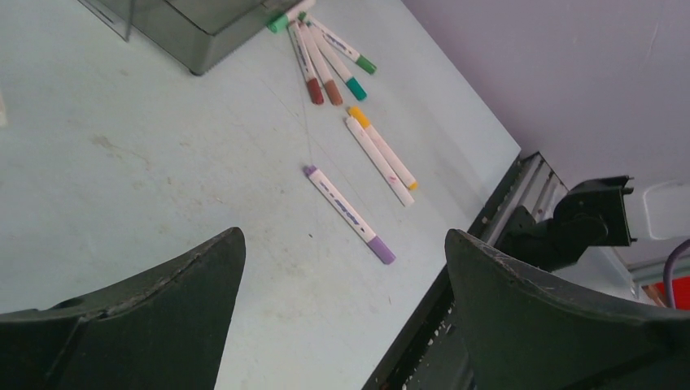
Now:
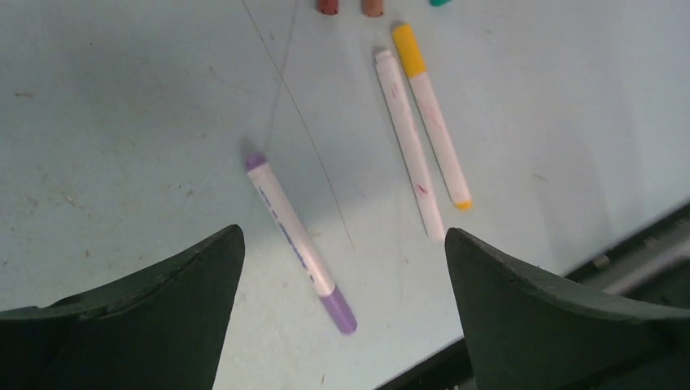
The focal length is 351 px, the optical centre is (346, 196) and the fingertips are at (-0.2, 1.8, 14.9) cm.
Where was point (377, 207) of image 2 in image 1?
[374, 192]
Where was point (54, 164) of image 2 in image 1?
[207, 180]
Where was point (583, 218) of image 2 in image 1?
[465, 195]
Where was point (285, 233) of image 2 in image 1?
[340, 205]
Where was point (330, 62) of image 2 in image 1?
[326, 124]
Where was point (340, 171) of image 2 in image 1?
[350, 174]
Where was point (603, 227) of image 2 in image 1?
[476, 198]
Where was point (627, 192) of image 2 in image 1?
[475, 179]
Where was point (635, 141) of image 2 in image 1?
[465, 156]
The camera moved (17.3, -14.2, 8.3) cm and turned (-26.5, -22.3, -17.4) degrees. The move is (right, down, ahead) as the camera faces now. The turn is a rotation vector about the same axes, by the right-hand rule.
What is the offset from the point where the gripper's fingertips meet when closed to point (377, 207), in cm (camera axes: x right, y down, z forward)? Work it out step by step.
Same point in image 1: (374, 192)
Lens distortion: small
With the camera's turn undone = (374, 192) rotated by (26.5, 22.3, 17.4) degrees = (567, 41)
Parallax in x = 567 - 377 = 190 px
Pixels from centre = 567 - 346 = 221 px
Depth = (focal length · move right - pixels from centre · move ahead) / parallax = (351 · 17.3 - 221 · 8.3) / 190 = (6072.3 - 1834.3) / 190 = 4238 / 190 = 22.3 cm
Right of the camera = (x - centre x) · depth / focal length = (377 - 346) · 22.3 / 351 = 2.0 cm
Down from the camera = (y - centre y) · depth / focal length = (207 - 196) · 22.3 / 351 = 0.7 cm
Offset = (right, down, depth) - fingertips = (2.0, 0.7, 22.3) - (-0.2, 1.8, 14.9) = (2.2, -1.1, 7.4) cm
If I closed now, would that point be between the fingertips? no
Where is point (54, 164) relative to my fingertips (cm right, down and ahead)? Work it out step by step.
Same point in image 1: (207, 180)
Lens distortion: small
With the camera's turn undone = (207, 180) rotated by (26.5, 22.3, 17.4) degrees = (379, -16)
Parallax in x = 379 - 54 = 325 px
Pixels from centre = 379 - 346 = 33 px
Depth = (focal length · move right - pixels from centre · move ahead) / parallax = (351 · 17.3 - 33 · 8.3) / 325 = (6072.3 - 273.9) / 325 = 5798.4 / 325 = 17.8 cm
Right of the camera ≈ -15.0 cm
Down from the camera ≈ -1.6 cm
Offset = (right, down, depth) - fingertips = (-15.0, -1.6, 17.8) - (-0.2, 1.8, 14.9) = (-14.8, -3.4, 2.9) cm
If I closed now, would that point be between the fingertips? no
